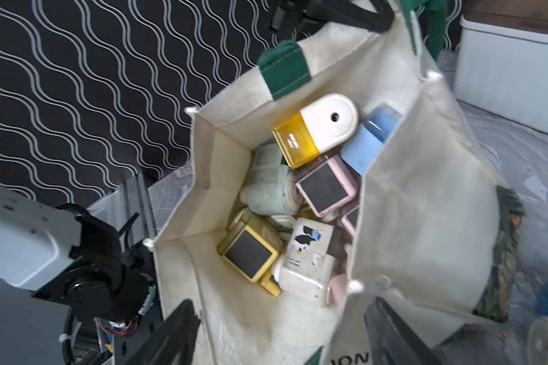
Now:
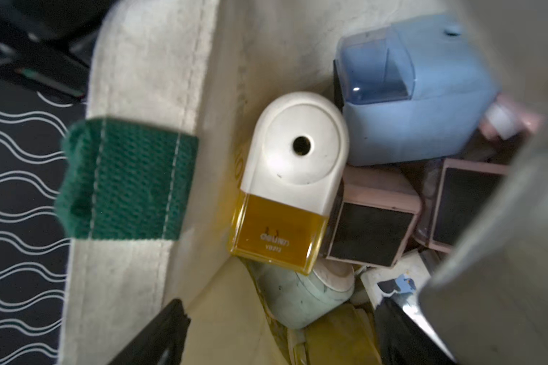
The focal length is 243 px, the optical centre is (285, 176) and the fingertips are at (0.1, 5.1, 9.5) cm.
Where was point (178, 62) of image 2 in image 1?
[331, 55]
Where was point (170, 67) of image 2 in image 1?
[328, 54]
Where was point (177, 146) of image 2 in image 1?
[303, 73]
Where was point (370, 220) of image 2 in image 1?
[329, 181]
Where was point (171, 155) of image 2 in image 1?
[301, 75]
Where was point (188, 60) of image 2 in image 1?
[333, 57]
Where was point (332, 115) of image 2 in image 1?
[354, 117]
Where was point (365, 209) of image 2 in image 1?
[331, 173]
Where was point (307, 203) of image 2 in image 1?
[318, 140]
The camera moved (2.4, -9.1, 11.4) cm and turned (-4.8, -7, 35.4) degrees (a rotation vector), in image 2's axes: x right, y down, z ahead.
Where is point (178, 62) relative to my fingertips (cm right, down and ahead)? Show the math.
Same point in image 1: (331, 55)
Lens distortion: small, but non-square pixels can throw off triangulation
Depth by eye ≈ 8.1 cm
Right of the camera ≈ -3.5 cm
Down from the camera ≈ -3.5 cm
Offset = (right, down, depth) - fingertips = (-3.5, -3.5, 8.1) - (0.1, 5.1, 9.5) = (-3.6, -8.6, -1.4) cm
Between the fingers? no
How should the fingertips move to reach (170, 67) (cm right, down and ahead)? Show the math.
Same point in image 1: (328, 54)
Lens distortion: small, but non-square pixels can throw off triangulation
Depth by eye ≈ 8.1 cm
Right of the camera ≈ -3.8 cm
Down from the camera ≈ -3.4 cm
Offset = (right, down, depth) - fingertips = (-3.8, -3.4, 8.1) - (0.1, 5.1, 9.5) = (-3.9, -8.5, -1.4) cm
Between the fingers? no
